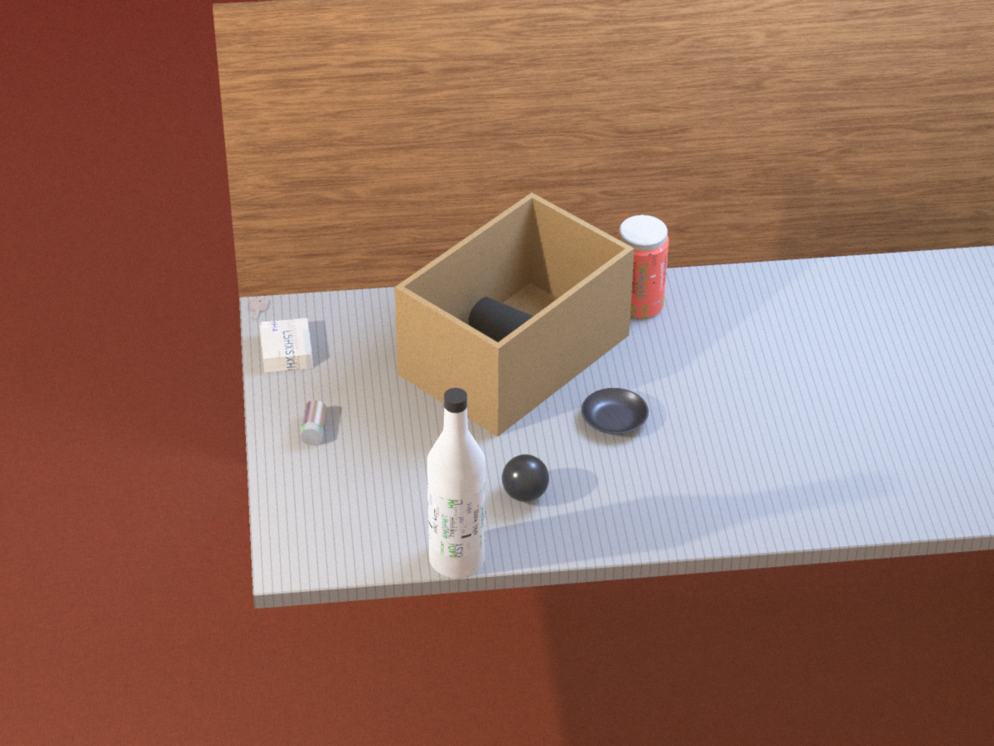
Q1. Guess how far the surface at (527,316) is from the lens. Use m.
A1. Somewhere near 3.39 m.

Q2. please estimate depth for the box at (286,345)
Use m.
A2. I'd estimate 3.41 m.

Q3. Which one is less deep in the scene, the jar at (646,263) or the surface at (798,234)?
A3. The jar at (646,263) is closer to the camera.

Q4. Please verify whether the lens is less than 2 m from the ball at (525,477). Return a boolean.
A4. False

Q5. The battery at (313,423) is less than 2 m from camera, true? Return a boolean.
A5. False

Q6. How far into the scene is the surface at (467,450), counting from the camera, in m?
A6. Depth: 2.97 m.

